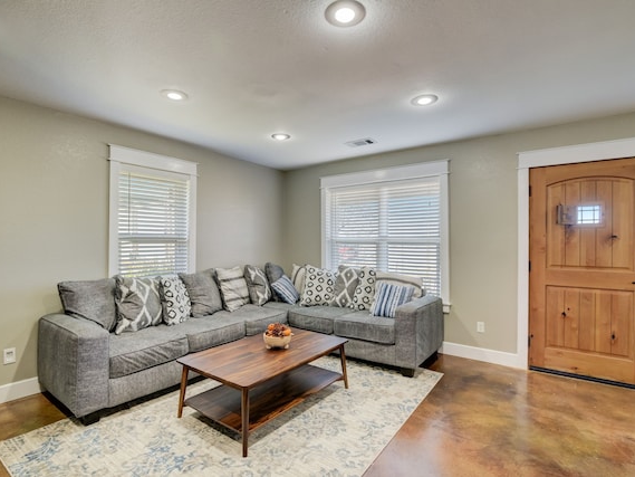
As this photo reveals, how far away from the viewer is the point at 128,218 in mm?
3421

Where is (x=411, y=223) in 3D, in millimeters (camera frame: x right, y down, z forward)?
(1185, -183, 4263)

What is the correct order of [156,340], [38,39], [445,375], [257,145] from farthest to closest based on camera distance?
[257,145], [445,375], [156,340], [38,39]

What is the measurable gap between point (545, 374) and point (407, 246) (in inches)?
75.3

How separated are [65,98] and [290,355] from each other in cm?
275

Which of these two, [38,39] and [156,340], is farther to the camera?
[156,340]

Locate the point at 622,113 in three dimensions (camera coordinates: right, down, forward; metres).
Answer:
(2.74, -1.13, 3.07)

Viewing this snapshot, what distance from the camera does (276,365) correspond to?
2322 mm

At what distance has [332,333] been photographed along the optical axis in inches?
143

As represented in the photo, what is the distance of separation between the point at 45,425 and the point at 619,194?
503 cm

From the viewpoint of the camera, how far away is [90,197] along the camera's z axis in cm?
313

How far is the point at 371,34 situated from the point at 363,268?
279 cm

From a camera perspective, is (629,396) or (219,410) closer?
(219,410)

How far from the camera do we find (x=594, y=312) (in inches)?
127

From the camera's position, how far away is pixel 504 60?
218cm

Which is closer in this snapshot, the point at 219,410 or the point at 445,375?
the point at 219,410

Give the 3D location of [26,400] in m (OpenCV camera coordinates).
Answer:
(-2.36, 1.31, 2.65)

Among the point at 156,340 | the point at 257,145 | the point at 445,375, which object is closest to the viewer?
the point at 156,340

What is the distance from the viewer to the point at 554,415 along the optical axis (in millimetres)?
2557

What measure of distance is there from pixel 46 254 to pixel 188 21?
237 centimetres

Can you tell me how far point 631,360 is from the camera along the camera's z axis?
10.1 ft

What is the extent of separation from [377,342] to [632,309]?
2.29 m

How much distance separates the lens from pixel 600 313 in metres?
3.20
